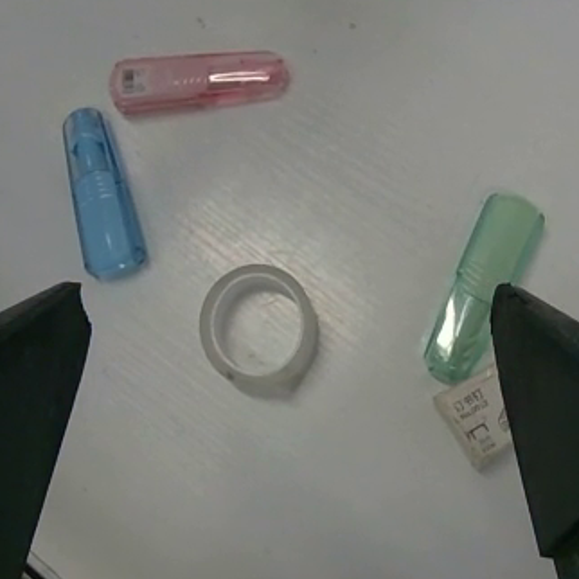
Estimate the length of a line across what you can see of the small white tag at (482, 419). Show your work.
True span ≈ 3.1 cm
Opposite edges: (462, 382), (501, 453)
Apparent span = √((501 - 462)² + (453 - 382)²) = 81 px
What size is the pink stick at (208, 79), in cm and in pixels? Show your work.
True span ≈ 8.6 cm
Opposite edges: (110, 91), (288, 71)
Apparent span = √((288 - 110)² + (91 - 71)²) = 179 px
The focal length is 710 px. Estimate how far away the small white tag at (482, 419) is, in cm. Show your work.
Depth = focal length · true span / apparent span = 710 · 3.1 / 81 = 27.2 cm
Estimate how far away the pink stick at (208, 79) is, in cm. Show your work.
Depth = focal length · true span / apparent span = 710 · 8.6 / 179 = 34.1 cm
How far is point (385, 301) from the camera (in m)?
0.313
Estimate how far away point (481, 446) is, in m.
0.279
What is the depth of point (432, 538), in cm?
28.4
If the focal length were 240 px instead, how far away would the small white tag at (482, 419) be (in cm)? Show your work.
Depth = focal length · true span / apparent span = 240 · 3.1 / 81 = 9.2 cm
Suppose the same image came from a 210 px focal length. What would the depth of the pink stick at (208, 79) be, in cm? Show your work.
Depth = focal length · true span / apparent span = 210 · 8.6 / 179 = 10.1 cm
